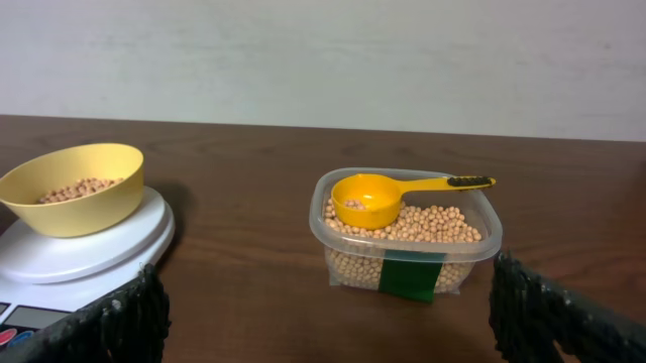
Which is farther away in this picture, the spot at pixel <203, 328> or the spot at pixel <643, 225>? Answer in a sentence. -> Of the pair the spot at pixel <203, 328> and the spot at pixel <643, 225>, the one farther out is the spot at pixel <643, 225>.
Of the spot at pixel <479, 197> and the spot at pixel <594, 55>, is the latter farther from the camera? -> yes
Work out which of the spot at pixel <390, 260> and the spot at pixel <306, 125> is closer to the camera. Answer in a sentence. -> Of the two, the spot at pixel <390, 260> and the spot at pixel <306, 125>, the one nearest the camera is the spot at pixel <390, 260>.
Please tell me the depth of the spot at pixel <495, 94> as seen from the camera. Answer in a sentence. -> The z-distance from the camera to the spot at pixel <495, 94> is 55.4 centimeters.
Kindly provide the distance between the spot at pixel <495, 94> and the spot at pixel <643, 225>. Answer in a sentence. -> The Euclidean distance from the spot at pixel <495, 94> to the spot at pixel <643, 225> measures 27.8 centimeters.
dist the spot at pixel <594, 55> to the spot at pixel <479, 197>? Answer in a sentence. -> The actual distance between the spot at pixel <594, 55> and the spot at pixel <479, 197> is close to 40.9 centimeters.
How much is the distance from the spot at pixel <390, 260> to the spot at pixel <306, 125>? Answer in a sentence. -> Measured point to point, the spot at pixel <390, 260> and the spot at pixel <306, 125> are 40.2 centimeters apart.
